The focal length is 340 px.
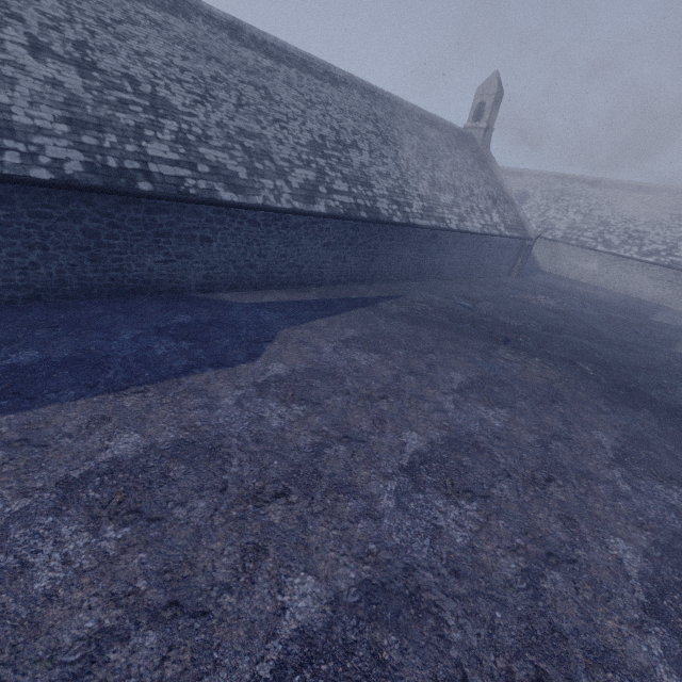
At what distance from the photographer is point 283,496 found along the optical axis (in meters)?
4.72

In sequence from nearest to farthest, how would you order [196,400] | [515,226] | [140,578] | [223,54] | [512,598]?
1. [140,578]
2. [512,598]
3. [196,400]
4. [223,54]
5. [515,226]

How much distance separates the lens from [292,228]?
39.5 feet

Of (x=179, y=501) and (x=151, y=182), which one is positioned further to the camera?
(x=151, y=182)

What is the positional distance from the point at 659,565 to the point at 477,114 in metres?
30.0

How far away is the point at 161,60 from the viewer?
10.8 metres

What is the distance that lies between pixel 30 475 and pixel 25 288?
235 inches

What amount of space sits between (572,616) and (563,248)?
114 ft

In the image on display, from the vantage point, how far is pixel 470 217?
789 inches

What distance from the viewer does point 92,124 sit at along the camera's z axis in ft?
27.8

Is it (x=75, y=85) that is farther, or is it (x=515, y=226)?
(x=515, y=226)

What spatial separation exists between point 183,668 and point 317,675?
117cm

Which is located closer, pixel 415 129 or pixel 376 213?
pixel 376 213

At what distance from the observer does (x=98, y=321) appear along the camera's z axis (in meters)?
8.13

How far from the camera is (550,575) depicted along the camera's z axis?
4.39 meters

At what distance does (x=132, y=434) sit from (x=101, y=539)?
67.6 inches

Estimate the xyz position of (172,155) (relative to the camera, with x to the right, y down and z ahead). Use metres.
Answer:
(-4.71, -5.19, 9.52)

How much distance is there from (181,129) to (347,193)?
244 inches

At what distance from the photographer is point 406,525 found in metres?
4.66

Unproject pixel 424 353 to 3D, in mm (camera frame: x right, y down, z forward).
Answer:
(2449, 359, 9984)

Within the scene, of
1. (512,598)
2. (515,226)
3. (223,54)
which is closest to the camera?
(512,598)

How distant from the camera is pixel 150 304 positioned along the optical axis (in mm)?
9531

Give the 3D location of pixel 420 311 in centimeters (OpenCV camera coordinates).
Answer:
(316, -117, 1356)
